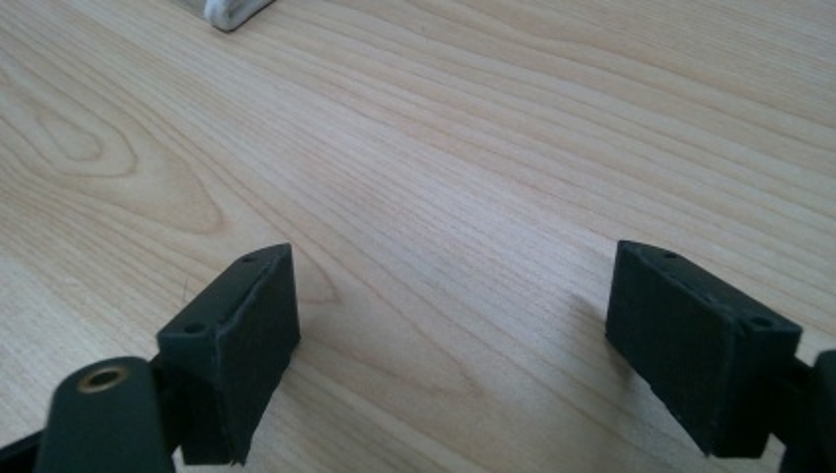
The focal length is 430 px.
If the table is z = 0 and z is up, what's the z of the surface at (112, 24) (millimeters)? about 0 mm
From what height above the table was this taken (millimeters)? about 102 mm
